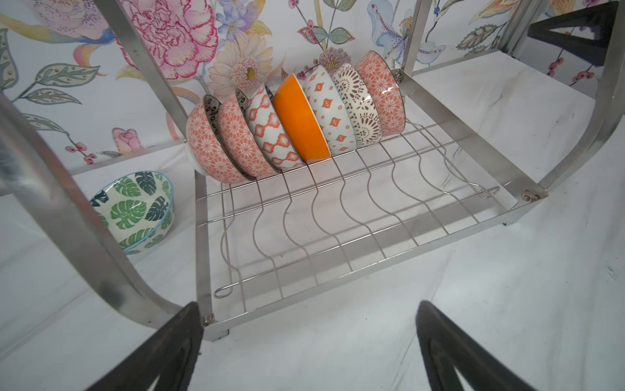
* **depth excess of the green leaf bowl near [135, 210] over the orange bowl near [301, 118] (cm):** 7.9
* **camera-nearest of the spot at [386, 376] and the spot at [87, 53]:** spot at [386, 376]
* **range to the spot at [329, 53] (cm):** 46.0
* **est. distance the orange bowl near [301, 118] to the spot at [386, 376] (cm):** 26.1
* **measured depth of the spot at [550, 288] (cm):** 23.8
